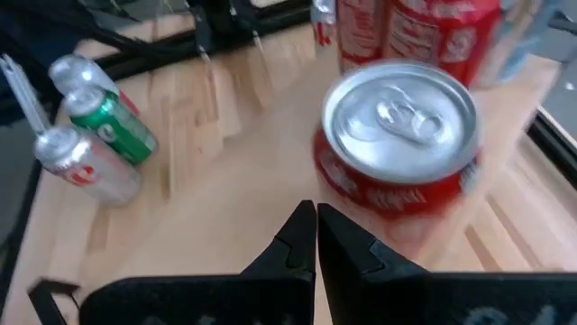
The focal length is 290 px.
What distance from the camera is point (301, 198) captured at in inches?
9.12

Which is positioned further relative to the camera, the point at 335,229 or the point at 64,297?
the point at 64,297

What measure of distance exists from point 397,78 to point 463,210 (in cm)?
12.2

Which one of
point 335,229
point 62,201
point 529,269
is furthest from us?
point 62,201

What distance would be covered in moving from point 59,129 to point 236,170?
256 mm

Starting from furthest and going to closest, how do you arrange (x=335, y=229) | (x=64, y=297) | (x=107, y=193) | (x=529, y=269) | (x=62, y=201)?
(x=62, y=201)
(x=107, y=193)
(x=529, y=269)
(x=64, y=297)
(x=335, y=229)

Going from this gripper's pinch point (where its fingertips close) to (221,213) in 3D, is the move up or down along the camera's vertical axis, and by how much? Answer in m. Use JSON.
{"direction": "down", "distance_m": 0.023}

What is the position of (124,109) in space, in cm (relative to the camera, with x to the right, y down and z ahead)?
(-23.7, -7.4, 40.5)

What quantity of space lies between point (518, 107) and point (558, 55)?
0.217ft

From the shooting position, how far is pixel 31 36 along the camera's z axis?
52.8cm

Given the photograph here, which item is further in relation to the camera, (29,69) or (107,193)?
(29,69)

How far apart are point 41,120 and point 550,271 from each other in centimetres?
78.9

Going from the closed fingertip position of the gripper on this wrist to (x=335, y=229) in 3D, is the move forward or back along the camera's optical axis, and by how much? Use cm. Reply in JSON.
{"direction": "back", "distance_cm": 3.0}

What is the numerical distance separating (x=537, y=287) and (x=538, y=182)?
412mm

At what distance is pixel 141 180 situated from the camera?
44.3cm

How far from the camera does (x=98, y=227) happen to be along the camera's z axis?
420 millimetres

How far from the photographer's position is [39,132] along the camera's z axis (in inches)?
20.87

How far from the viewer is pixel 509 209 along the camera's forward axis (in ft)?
1.11

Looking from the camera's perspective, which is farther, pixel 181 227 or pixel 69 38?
pixel 69 38

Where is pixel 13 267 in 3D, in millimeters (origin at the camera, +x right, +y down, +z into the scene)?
(-396, 149, 409)

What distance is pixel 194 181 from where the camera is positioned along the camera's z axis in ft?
0.84

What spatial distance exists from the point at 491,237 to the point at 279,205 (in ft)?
0.85

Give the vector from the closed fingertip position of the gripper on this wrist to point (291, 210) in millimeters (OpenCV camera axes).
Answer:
(-12, 19, 119)

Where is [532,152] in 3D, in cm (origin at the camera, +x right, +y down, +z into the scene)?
(30.5, -1.3, 36.9)

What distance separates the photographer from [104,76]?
444mm

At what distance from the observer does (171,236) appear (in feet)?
0.77

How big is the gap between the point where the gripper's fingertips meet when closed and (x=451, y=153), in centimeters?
5.9
